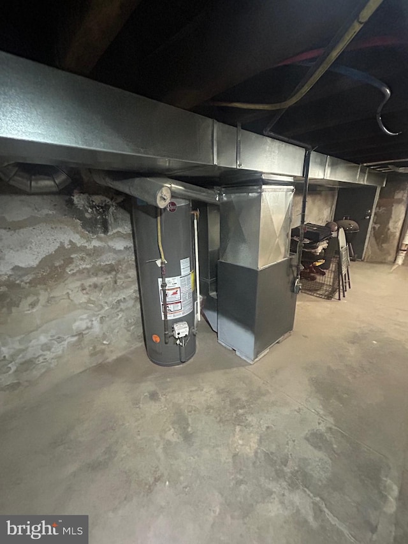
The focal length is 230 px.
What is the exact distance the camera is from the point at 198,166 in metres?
1.25

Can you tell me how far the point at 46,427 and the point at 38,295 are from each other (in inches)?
36.1

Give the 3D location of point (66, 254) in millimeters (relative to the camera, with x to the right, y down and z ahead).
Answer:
(-1066, -134, 1772)

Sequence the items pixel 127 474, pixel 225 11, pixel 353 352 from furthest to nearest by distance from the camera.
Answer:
1. pixel 353 352
2. pixel 127 474
3. pixel 225 11

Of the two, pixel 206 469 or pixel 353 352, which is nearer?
pixel 206 469

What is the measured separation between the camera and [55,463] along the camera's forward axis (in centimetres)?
136

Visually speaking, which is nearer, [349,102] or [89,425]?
[349,102]

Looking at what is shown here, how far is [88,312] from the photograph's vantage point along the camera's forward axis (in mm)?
1971

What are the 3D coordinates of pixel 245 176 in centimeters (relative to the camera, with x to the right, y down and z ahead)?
(31, -71, 170)

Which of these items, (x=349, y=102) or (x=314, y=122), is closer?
(x=349, y=102)

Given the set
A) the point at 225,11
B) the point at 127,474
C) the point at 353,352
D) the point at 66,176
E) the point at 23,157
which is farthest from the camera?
the point at 353,352

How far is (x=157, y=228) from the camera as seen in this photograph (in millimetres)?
1739

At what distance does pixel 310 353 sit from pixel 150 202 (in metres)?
2.02

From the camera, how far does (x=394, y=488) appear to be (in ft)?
3.96

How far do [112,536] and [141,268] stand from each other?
5.08 ft

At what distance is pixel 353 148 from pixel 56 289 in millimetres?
2817

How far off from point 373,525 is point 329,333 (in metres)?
1.67

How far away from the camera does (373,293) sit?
140 inches

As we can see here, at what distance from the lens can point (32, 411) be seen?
1.69 m

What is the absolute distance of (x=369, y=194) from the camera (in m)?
4.66

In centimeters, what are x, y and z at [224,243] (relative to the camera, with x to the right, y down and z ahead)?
(18, -26, 209)

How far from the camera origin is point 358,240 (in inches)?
201

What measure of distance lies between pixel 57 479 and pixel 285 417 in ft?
4.72
